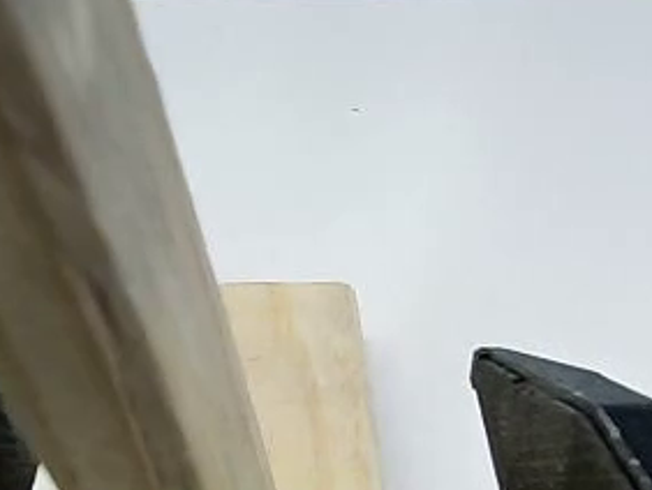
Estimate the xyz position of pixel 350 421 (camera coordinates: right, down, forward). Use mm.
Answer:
(6, 39, 153)

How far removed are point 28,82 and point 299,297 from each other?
0.152 metres

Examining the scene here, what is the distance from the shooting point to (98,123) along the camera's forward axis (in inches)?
1.84

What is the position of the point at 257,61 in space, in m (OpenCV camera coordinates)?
(-0.036, -0.094, 0.377)

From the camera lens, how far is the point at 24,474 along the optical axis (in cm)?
8.5

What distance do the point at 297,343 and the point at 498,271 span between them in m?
0.075

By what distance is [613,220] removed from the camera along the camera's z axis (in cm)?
23.1

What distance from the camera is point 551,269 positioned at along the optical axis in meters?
0.217

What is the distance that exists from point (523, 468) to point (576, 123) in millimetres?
216

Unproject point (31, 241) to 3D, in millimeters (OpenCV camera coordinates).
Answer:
(-18, 0, 42)

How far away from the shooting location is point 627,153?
10.21 inches

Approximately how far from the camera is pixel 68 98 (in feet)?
0.141

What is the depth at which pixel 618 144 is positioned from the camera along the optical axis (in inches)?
10.44

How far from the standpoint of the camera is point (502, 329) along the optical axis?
0.199 m

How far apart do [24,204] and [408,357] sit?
162 millimetres

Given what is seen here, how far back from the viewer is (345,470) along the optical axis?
142 mm
